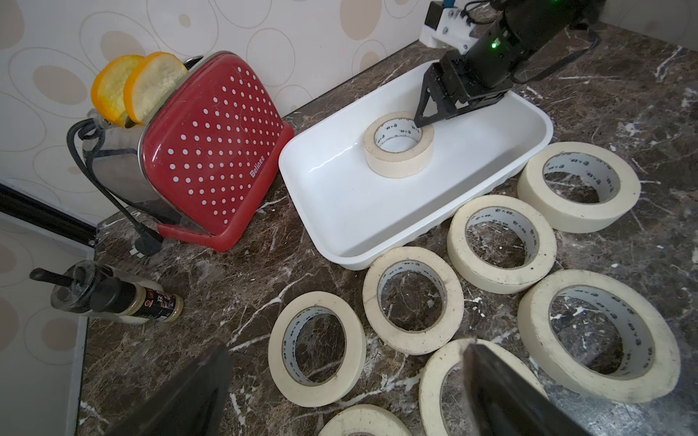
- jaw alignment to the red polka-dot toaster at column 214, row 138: left: 0.19 meters, up: 0.03 meters
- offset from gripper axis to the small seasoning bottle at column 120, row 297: left: 0.28 meters, down: 0.13 meters
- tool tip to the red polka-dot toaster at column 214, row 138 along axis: 0.29 meters
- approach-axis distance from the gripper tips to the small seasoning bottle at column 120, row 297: 0.17 meters
